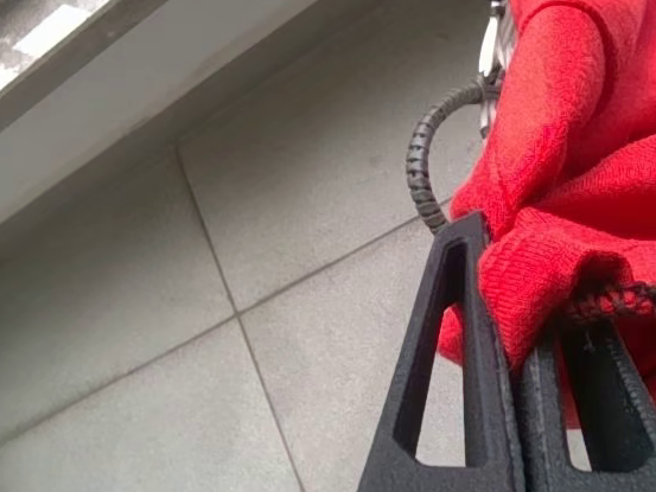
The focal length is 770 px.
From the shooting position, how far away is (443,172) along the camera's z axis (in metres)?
0.839

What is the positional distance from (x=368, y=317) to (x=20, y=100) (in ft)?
1.370

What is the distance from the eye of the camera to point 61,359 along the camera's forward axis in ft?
3.754

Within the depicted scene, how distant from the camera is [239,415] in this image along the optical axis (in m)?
0.991

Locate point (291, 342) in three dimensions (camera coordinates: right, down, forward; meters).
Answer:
(-0.043, 0.116, 0.946)

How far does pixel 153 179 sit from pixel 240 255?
161 mm

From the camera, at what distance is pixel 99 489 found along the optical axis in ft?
3.684

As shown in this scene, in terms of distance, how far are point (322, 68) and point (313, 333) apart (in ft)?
1.019

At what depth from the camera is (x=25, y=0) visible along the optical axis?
2.497 feet

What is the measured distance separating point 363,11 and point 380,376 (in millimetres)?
411

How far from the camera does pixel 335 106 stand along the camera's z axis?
0.902 m

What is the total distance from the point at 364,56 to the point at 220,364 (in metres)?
0.423

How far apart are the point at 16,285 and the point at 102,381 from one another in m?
0.201

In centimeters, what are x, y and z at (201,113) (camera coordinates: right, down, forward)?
(-15.0, -16.0, 96.5)

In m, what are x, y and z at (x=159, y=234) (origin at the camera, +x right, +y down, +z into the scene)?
(-0.215, -0.015, 1.038)

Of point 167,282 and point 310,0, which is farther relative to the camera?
point 167,282

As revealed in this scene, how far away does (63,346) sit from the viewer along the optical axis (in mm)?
1139

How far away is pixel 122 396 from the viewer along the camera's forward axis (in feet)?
3.580

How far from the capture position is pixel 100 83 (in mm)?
823

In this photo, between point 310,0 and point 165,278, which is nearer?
point 310,0

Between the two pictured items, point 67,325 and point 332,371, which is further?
point 67,325
